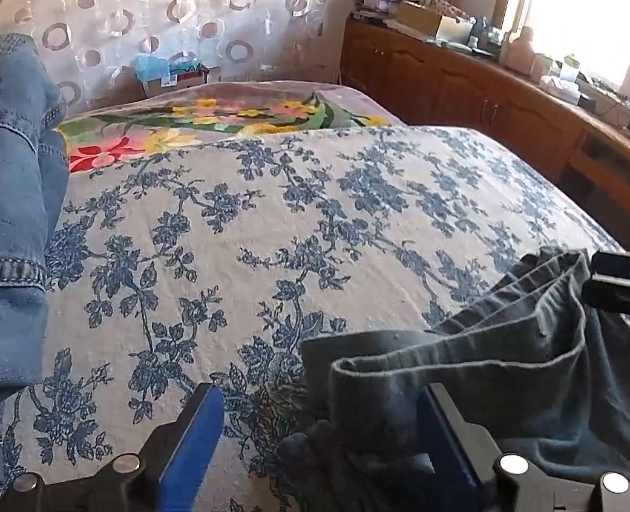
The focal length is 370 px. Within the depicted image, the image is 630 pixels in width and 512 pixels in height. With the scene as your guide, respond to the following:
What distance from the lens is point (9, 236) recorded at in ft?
0.345

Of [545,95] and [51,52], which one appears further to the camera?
[51,52]

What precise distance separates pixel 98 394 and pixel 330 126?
1.077 m

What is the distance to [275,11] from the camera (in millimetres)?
1730

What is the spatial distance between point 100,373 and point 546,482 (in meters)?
0.172

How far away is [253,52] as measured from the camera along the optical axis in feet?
6.022

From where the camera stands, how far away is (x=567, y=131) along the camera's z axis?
3.565 feet

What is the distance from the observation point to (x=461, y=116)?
150.5 cm

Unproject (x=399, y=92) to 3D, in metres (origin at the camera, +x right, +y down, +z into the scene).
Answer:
(0.427, -0.858, 1.789)

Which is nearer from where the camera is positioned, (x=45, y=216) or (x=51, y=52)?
(x=45, y=216)

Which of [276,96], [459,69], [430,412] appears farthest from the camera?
[459,69]

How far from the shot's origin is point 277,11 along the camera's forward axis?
173.2 cm

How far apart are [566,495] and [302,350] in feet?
0.385

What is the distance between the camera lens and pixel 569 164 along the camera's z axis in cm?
112.3

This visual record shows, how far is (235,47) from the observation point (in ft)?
5.832

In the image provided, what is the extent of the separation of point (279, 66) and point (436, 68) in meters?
0.873

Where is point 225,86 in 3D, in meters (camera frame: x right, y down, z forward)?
(-0.318, -0.614, 1.231)
